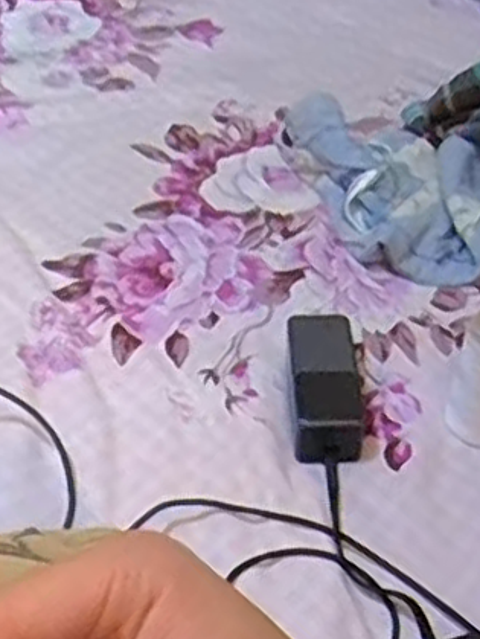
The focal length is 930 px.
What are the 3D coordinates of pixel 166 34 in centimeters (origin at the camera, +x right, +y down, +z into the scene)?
(-9.5, -37.4, 127.5)

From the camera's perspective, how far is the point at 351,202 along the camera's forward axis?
95.4cm

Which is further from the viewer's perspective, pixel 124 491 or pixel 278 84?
pixel 278 84

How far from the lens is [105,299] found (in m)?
0.864

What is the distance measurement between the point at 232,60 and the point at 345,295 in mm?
473

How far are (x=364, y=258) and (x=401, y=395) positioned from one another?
18.7 cm

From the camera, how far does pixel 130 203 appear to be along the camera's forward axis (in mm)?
989

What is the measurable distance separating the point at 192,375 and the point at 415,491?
21.8cm

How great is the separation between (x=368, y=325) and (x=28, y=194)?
0.390 metres

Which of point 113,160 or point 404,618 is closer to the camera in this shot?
point 404,618

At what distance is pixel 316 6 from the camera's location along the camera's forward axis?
1.352m

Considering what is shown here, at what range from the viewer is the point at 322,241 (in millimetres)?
933

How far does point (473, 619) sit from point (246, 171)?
1.897 feet

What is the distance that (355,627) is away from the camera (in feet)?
2.018

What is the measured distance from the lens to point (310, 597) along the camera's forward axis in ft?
2.070

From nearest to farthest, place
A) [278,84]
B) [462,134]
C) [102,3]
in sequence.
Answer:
[462,134]
[278,84]
[102,3]

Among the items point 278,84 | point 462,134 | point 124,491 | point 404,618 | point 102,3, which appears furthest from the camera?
point 102,3

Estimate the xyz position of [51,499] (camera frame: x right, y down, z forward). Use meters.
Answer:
(-0.137, 0.131, 0.680)

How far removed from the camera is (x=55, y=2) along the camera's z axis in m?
1.307

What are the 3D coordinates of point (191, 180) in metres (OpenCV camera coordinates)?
(-0.051, -0.148, 1.024)

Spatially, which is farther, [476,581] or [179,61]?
[179,61]

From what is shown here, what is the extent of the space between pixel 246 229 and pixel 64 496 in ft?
1.227

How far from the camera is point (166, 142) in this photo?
106.9cm
